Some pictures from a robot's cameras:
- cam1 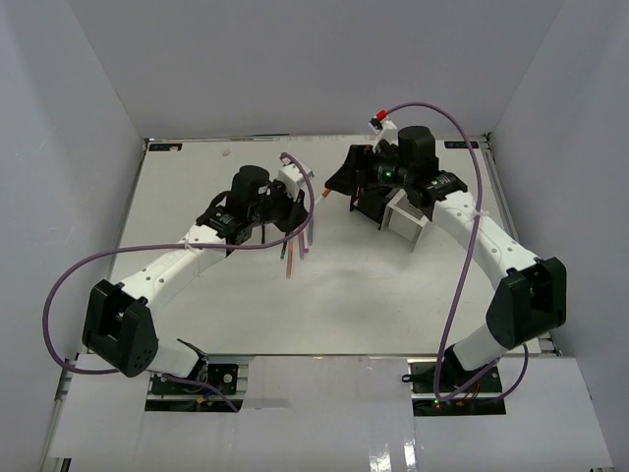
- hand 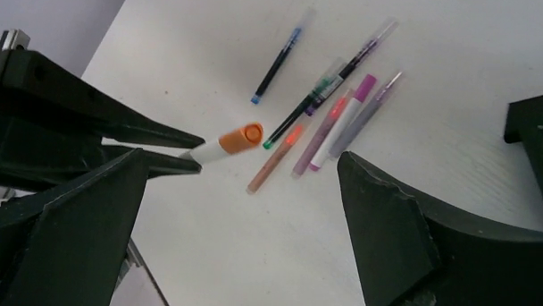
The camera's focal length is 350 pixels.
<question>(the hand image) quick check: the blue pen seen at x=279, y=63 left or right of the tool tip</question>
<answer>Right.</answer>
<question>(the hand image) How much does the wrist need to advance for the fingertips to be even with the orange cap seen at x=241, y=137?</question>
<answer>2.6 centimeters.</answer>
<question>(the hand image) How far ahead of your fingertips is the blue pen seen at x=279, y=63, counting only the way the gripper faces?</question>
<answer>25.8 centimeters.</answer>
